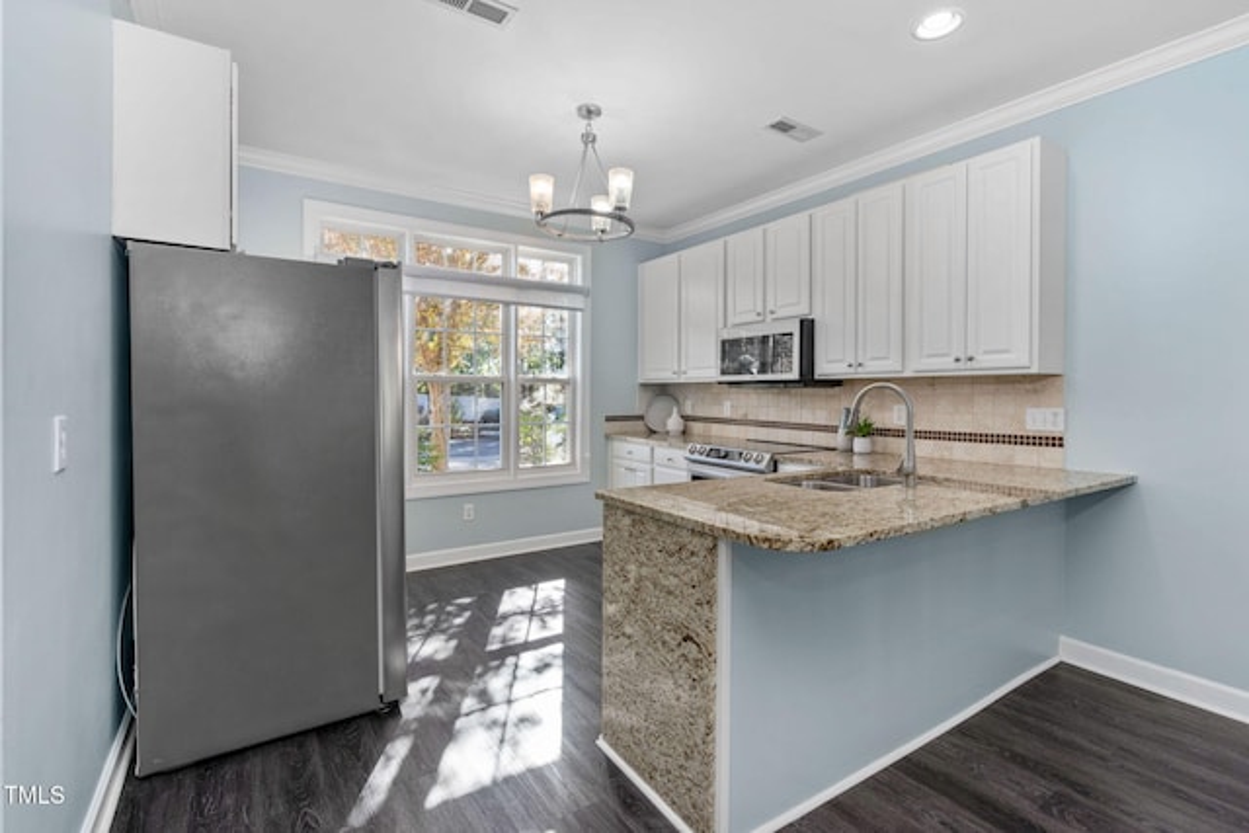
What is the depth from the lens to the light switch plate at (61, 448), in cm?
140.8
